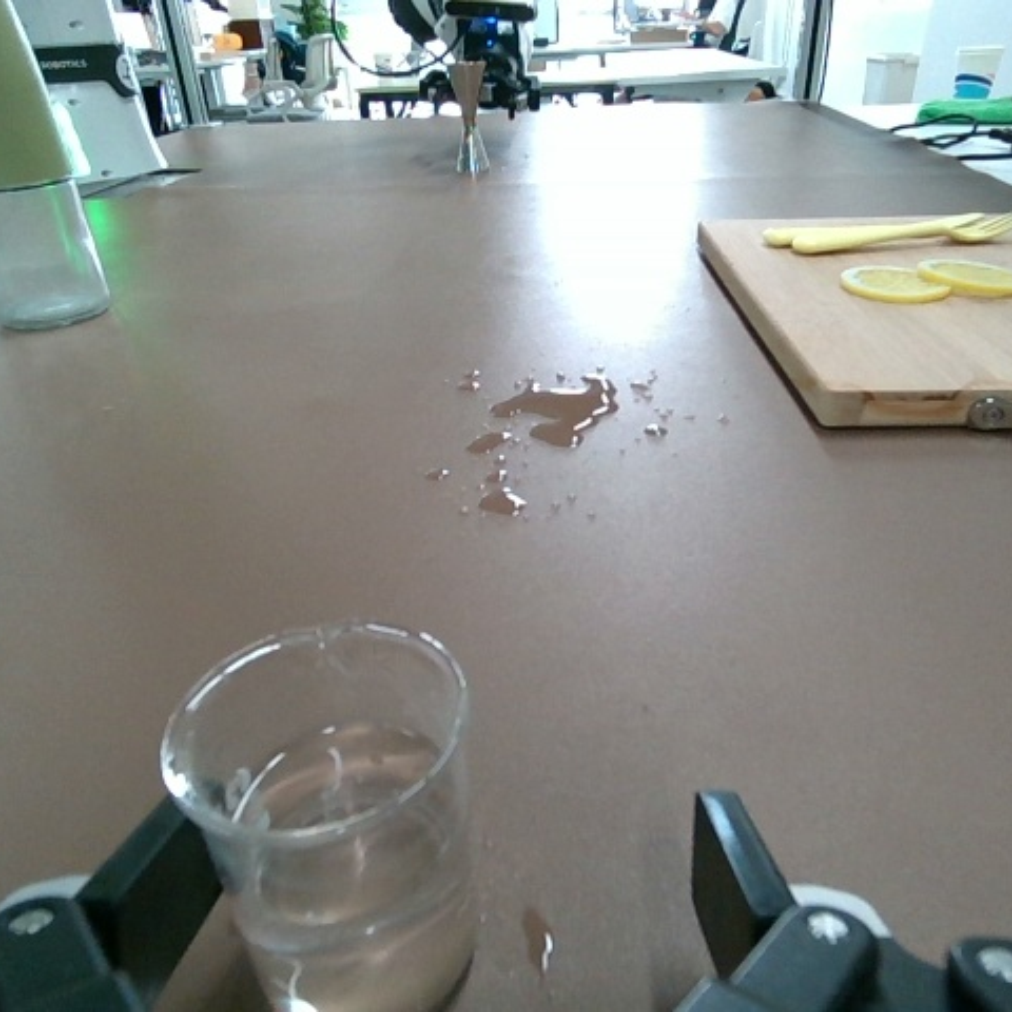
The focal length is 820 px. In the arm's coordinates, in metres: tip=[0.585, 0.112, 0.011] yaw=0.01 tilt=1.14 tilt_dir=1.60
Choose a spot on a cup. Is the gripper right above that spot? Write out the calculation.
Cup: pixel (313, 760)
Going straight down, the gripper lands at: (463, 806)
Offset right in the image ≈ -0.030 m
Offset up in the image ≈ 0.006 m
Image right, in the arm's axes = (cos(yaw), sin(yaw)) = (cos(0.01), sin(0.01)) = (1.000, 0.010)
Image up, in the arm's axes = (-sin(yaw), cos(yaw)) = (-0.010, 1.000)
Move = offset right × image right + offset up × image up = -0.030 × (1.000, 0.010) + 0.006 × (-0.010, 1.000) = (-0.030, 0.006) m
Target = tip + move = (0.585, 0.112) + (-0.030, 0.006) = (0.555, 0.118) m
Length of the move = √((-0.030)² + 0.006²) = 0.031 m
Lined up (within 0.02 m)? 0.031 ≥ 0.02, so no
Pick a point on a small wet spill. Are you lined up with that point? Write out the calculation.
Small wet spill: pixel (570, 410)
Going straight down, the gripper lands at: (463, 806)
Offset right in the image ≈ 0.037 m
Offset up in the image ≈ 0.233 m
Image right, in the arm's axes = (cos(yaw), sin(yaw)) = (cos(0.01), sin(0.01)) = (1.000, 0.010)
Image up, in the arm's axes = (-sin(yaw), cos(yaw)) = (-0.010, 1.000)
Move = offset right × image right + offset up × image up = 0.037 × (1.000, 0.010) + 0.233 × (-0.010, 1.000) = (0.035, 0.233) m
Target = tip + move = (0.585, 0.112) + (0.035, 0.233) = (0.620, 0.345) m
Length of the move = √(0.035² + 0.233²) = 0.236 m
Lined up (within 0.02 m)? 0.236 ≥ 0.02, so no
